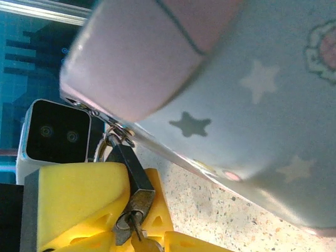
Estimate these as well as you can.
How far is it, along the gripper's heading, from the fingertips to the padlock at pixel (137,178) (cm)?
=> 0.7cm
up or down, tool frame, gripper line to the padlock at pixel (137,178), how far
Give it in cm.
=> Up by 2.5cm
